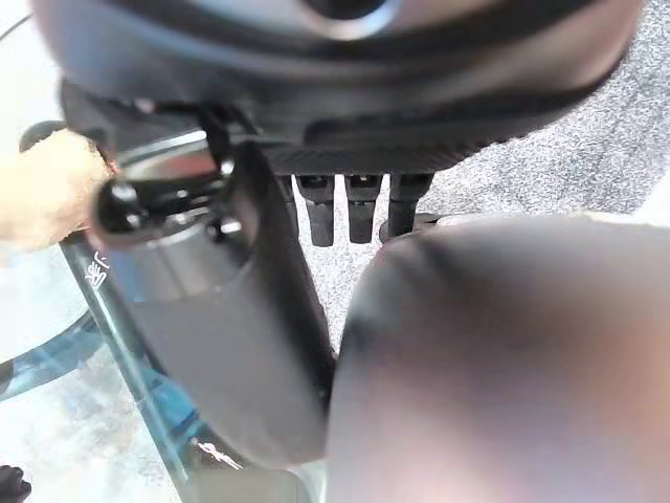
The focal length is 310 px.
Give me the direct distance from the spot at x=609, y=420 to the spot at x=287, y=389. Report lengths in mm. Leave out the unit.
63

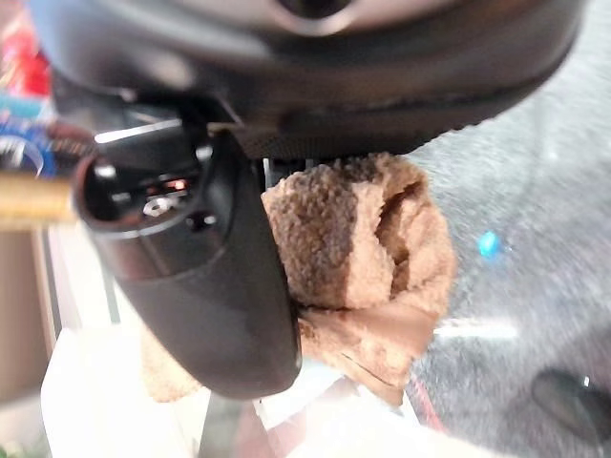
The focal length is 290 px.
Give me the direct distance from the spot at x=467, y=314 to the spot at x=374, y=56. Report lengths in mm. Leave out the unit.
526

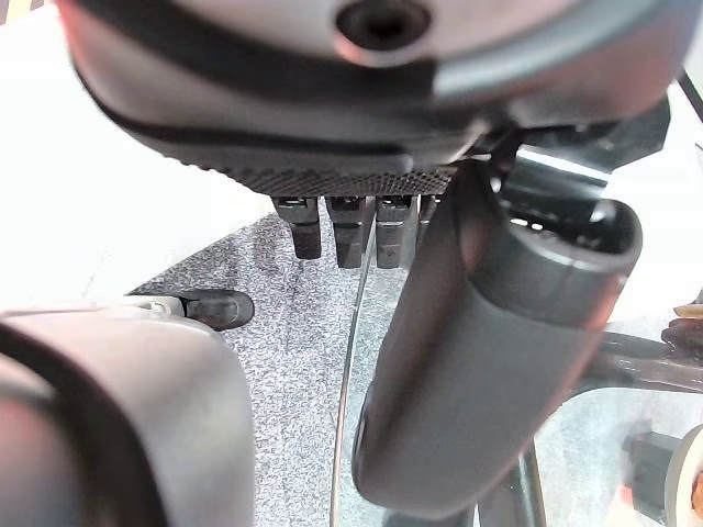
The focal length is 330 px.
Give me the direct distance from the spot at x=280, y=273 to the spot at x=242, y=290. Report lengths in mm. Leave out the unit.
69

